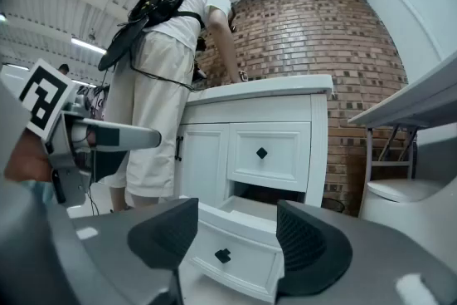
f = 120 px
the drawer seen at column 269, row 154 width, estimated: 27.5 centimeters
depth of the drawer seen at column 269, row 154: 40.7 centimeters
